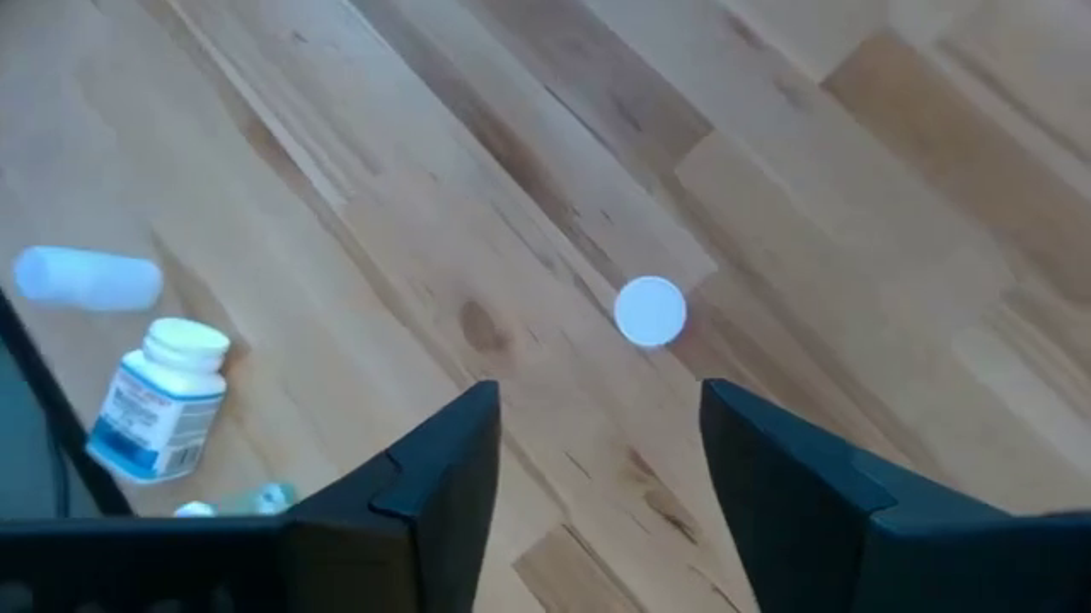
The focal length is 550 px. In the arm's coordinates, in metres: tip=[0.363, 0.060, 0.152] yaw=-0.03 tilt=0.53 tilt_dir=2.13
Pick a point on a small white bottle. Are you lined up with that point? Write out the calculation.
Small white bottle: pixel (650, 314)
Spot straight below the gripper: (685, 371)
Offset right in the picture: about -0.007 m
Offset up in the picture: about 0.024 m
Picture right, in the arm's axes = (cos(yaw), sin(yaw)) = (cos(-0.03), sin(-0.03)) = (1.000, -0.030)
Picture up, in the arm's axes = (-sin(yaw), cos(yaw)) = (0.030, 1.000)
Move = offset right * picture right + offset up * picture up = -0.007 * (1.000, -0.030) + 0.024 * (0.030, 1.000) = (-0.006, 0.024) m
Target = tip + move = (0.363, 0.060) + (-0.006, 0.024) = (0.357, 0.084) m
Distance to move = sqrt((-0.006)^2 + 0.024^2) = 0.025 m
Lined up (within 0.02 m)? 0.025 >= 0.02, so no
